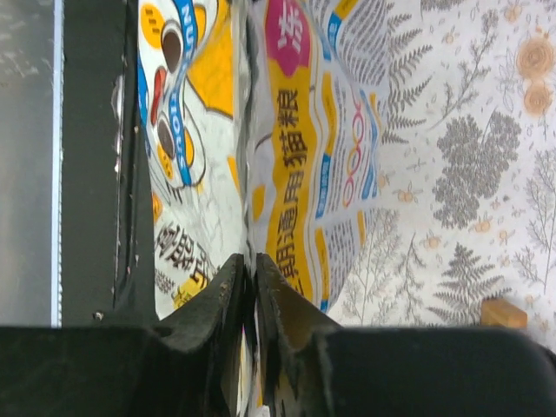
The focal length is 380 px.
Is the distance from the camera to the point at (538,162) greater than the distance to the point at (36,42)?
[a] Yes [b] No
[a] Yes
Hey, which is nearer the camera, the point at (341,33) or the point at (297,224)?
[a] the point at (297,224) [b] the point at (341,33)
[a] the point at (297,224)
From this vantage point, how far off is the point at (400,112)?
[a] 115.0 cm [b] 67.7 cm [c] 39.9 cm [d] 23.5 cm
[c] 39.9 cm
Depth to the point at (5,188), please.
[a] 20.9 cm [b] 36.7 cm
[b] 36.7 cm
Give the depth of the point at (83,141) relative to the camera.
[a] 17.8 cm [b] 8.6 cm [c] 4.2 cm [d] 36.7 cm
[d] 36.7 cm
